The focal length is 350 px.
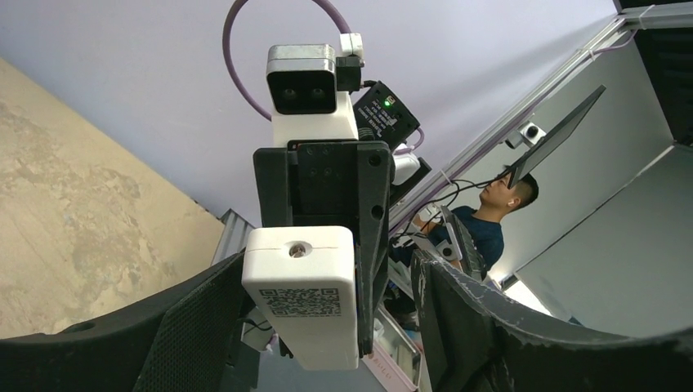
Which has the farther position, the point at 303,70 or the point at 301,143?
the point at 301,143

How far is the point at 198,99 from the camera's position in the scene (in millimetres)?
699

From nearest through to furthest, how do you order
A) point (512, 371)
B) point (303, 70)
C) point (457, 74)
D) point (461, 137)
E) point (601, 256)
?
1. point (512, 371)
2. point (303, 70)
3. point (457, 74)
4. point (461, 137)
5. point (601, 256)

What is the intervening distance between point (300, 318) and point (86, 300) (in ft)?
1.325

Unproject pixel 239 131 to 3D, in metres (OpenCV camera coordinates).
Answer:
(-0.236, -0.143, 0.738)

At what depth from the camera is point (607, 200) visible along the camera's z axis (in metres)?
3.012

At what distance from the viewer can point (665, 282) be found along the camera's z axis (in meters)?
2.466

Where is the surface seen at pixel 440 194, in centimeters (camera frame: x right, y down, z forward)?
(20.8, -1.0, 82.1)

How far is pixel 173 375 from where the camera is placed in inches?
3.32

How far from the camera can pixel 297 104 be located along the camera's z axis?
23.0 centimetres

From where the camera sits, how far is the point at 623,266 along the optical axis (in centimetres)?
268.2

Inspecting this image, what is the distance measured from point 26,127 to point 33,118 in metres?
0.036

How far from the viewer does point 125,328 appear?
2.79 inches

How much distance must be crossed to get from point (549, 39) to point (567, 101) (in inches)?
86.18

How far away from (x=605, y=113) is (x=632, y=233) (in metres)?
0.979

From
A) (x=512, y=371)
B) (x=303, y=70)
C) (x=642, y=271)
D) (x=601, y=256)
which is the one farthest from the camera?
(x=601, y=256)

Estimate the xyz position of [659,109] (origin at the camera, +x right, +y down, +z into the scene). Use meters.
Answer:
(2.395, -0.696, 2.706)

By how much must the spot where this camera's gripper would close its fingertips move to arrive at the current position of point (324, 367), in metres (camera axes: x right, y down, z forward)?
(-0.008, 0.074, 0.056)

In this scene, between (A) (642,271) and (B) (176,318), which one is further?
(A) (642,271)

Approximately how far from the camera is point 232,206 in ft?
2.654

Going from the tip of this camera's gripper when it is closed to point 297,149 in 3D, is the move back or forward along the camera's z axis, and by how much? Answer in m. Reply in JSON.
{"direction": "forward", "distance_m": 0.091}

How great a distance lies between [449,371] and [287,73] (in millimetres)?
177

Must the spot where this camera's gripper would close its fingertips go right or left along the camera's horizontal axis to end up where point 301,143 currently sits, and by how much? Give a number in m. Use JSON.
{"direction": "left", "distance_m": 0.026}

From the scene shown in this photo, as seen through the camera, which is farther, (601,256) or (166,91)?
(601,256)

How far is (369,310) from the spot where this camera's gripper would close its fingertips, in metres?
0.064

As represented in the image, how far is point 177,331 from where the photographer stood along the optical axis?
0.087m

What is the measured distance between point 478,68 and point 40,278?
2.651 feet
